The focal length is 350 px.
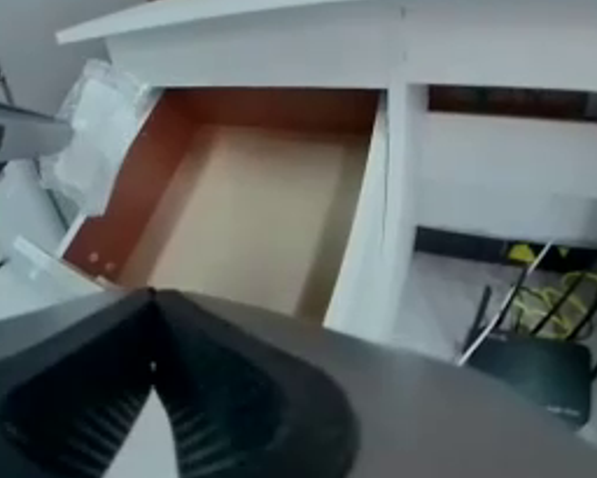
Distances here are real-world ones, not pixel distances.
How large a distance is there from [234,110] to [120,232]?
22.6 cm

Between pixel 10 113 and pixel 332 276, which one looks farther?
pixel 332 276

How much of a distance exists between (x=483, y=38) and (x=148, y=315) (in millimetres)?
264

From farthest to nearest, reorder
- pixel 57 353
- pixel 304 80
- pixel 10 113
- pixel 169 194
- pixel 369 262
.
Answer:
pixel 169 194 > pixel 369 262 > pixel 304 80 > pixel 10 113 > pixel 57 353

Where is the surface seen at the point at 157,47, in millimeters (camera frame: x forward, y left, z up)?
(302, 136, 192)

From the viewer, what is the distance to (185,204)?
17.76 inches

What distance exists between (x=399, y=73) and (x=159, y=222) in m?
0.339

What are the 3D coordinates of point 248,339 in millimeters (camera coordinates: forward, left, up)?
(90, 11, -25)

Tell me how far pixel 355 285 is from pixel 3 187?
84.4cm

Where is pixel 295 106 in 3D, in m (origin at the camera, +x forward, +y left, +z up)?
(0.426, -0.002, 0.160)

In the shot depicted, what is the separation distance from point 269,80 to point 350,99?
132 mm

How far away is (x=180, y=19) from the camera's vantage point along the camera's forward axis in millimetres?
217

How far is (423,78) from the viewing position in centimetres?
25.7

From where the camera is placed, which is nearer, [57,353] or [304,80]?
[57,353]

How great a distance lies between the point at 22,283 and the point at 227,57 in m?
1.171

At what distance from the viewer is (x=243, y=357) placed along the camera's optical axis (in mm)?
83

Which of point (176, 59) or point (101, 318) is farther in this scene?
point (176, 59)

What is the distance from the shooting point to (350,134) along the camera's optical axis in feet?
1.425

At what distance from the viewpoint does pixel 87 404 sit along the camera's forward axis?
7.9cm

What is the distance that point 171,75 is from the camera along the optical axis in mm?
326

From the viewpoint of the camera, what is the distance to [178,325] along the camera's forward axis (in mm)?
100

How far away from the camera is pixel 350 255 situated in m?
0.277

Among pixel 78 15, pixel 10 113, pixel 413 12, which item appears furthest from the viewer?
pixel 78 15
